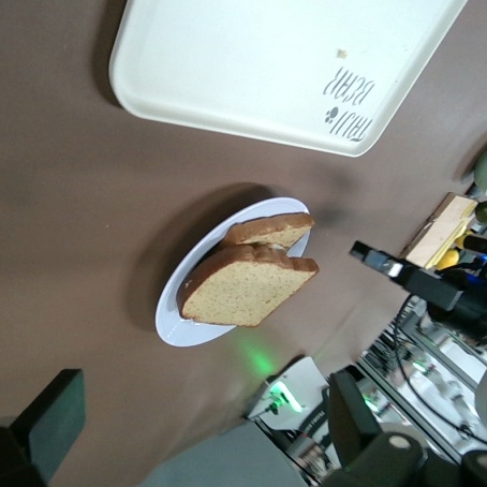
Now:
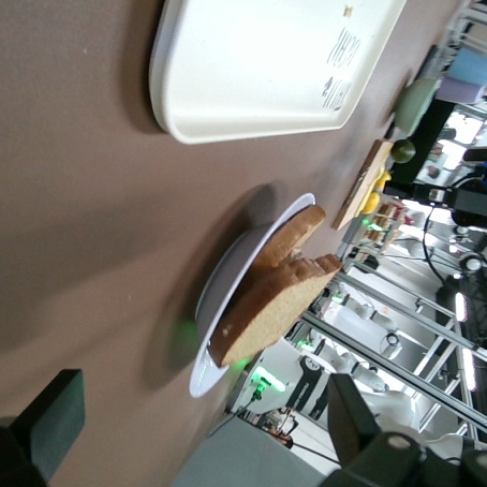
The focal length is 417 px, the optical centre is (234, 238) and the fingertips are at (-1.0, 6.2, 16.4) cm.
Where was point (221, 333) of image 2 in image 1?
[184, 286]
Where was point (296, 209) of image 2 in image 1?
[278, 209]
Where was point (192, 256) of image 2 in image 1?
[170, 219]
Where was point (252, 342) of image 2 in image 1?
[215, 307]
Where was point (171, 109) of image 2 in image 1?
[119, 87]
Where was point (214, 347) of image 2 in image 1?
[178, 297]
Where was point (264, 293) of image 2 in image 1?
[220, 261]
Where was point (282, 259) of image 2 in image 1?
[248, 241]
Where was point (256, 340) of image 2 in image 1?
[220, 307]
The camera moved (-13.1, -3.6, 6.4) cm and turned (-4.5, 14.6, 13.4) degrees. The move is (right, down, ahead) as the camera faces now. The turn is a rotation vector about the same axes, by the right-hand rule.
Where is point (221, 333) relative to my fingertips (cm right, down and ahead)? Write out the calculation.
Same point in image 1: (184, 286)
Lens distortion: small
With the camera's turn undone = (184, 286) rotated by (4.5, -14.6, -13.4) degrees = (82, 279)
Shift in x = 82 - 221 = -139 px
Pixels from centre = 82 - 234 = -152 px
Depth = (focal length * move right - pixels from centre * move ahead) / shift = (417 * (-13.1) - (-152) * 6.4) / (-139) = (-5462.7 - (-972.8)) / (-139) = -4489.9 / (-139) = 32.3 cm
Right of the camera = (x - centre x) * depth / focal length = (221 - 234) * 32.3 / 417 = -1.0 cm
Down from the camera = (y - centre y) * depth / focal length = (333 - 238) * 32.3 / 417 = 7.4 cm
Offset = (right, down, depth) - fingertips = (-1.0, 7.4, 32.3) - (-1.0, 6.2, 16.4) = (0.0, 1.2, 15.9) cm
Would closing now pinch that exact spot? no
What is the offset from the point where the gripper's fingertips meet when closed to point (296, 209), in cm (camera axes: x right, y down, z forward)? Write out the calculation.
Same point in image 1: (278, 209)
Lens distortion: small
With the camera's turn undone = (278, 209) rotated by (4.5, -14.6, -13.4) degrees = (160, 179)
Shift in x = 160 - 296 = -136 px
Pixels from centre = 160 - 234 = -74 px
Depth = (focal length * move right - pixels from centre * move ahead) / shift = (417 * (-13.1) - (-74) * 6.4) / (-136) = (-5462.7 - (-473.6)) / (-136) = -4989.1 / (-136) = 36.7 cm
Right of the camera = (x - centre x) * depth / focal length = (296 - 234) * 36.7 / 417 = 5.5 cm
Down from the camera = (y - centre y) * depth / focal length = (209 - 238) * 36.7 / 417 = -2.6 cm
Offset = (right, down, depth) - fingertips = (5.5, -2.6, 36.7) - (-1.0, 6.2, 16.4) = (6.5, -8.8, 20.3) cm
Would closing now pinch that exact spot? no
